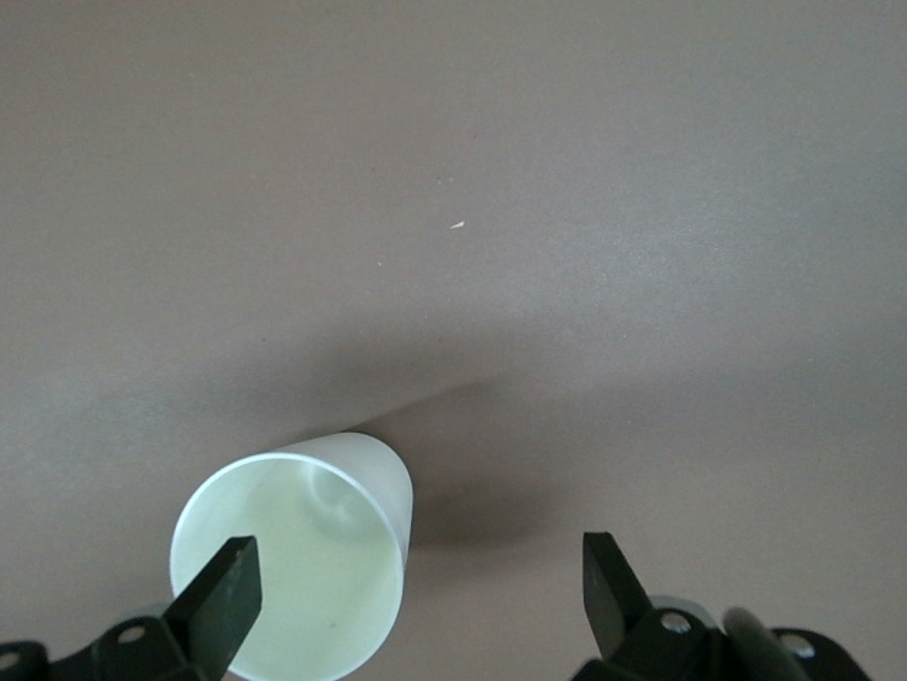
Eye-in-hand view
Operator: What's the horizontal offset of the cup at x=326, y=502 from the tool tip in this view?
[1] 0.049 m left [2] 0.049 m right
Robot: [1]
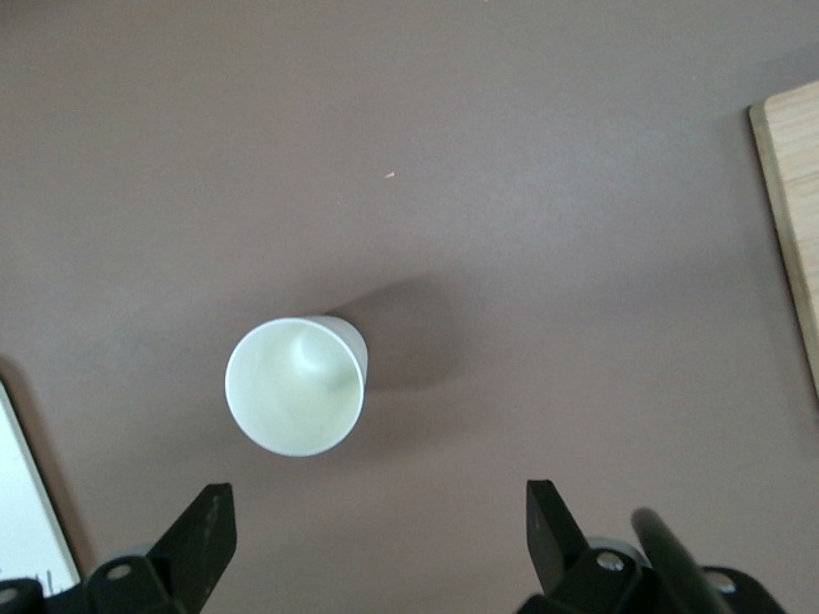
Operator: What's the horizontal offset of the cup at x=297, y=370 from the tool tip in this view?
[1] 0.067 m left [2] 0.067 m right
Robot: [1]
